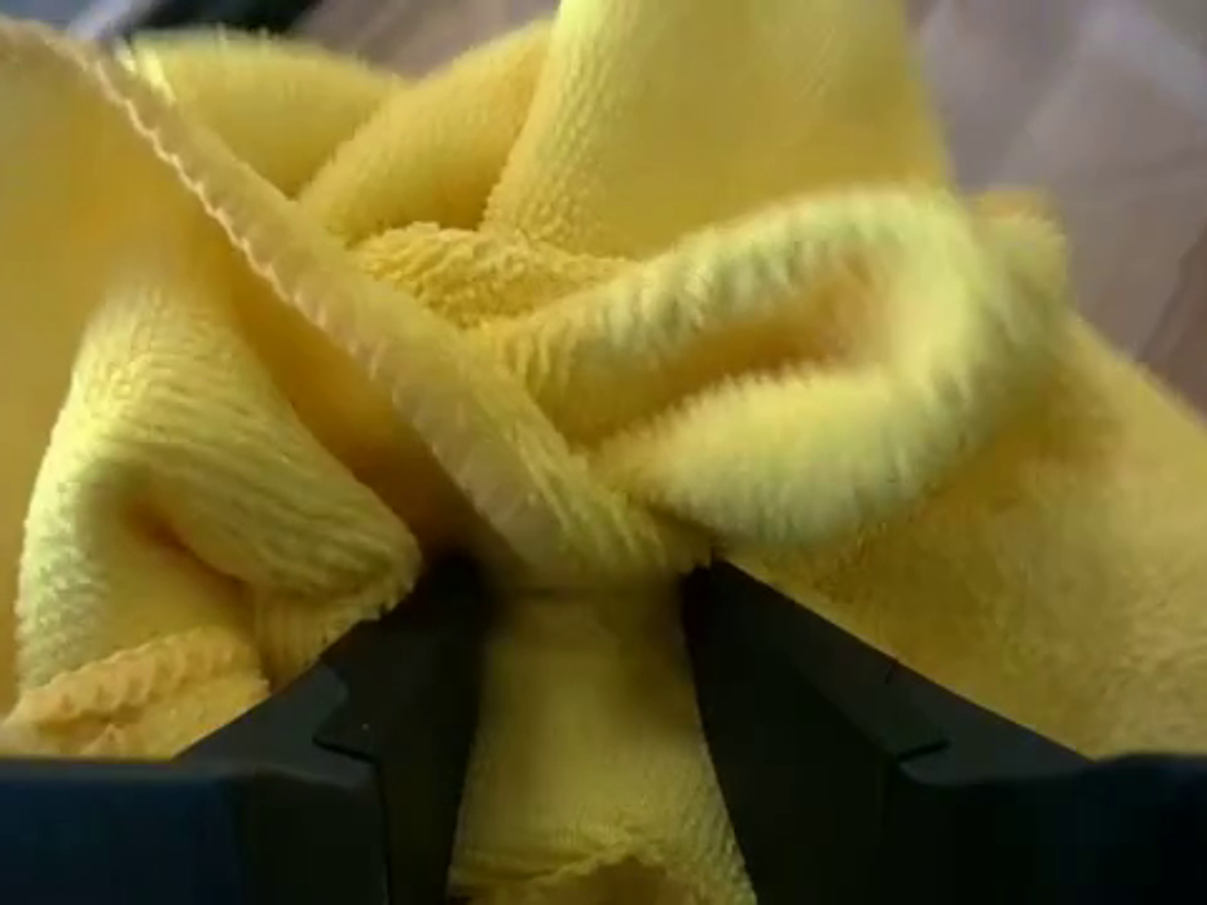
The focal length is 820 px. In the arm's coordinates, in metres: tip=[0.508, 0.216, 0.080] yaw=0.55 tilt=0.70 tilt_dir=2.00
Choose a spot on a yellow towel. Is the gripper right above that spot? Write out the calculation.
Yellow towel: at (733, 315)
Spot straight below the gripper: (594, 602)
Gap right in the picture ≈ 0.012 m
Gap up in the picture ≈ 0.027 m
Picture right, in the arm's axes = (cos(yaw), sin(yaw)) = (cos(0.55), sin(0.55)) = (0.853, 0.523)
Picture up, in the arm's axes = (-sin(yaw), cos(yaw)) = (-0.523, 0.853)
Move = gap right × picture right + gap up × picture up = 0.012 × (0.853, 0.523) + 0.027 × (-0.523, 0.853) = (-0.004, 0.029) m
Target = tip + move = (0.508, 0.216) + (-0.004, 0.029) = (0.504, 0.245) m
Length of the move = √((-0.004)² + 0.029²) = 0.029 m
Lined up (within 0.02 m)? 0.029 ≥ 0.02, so no
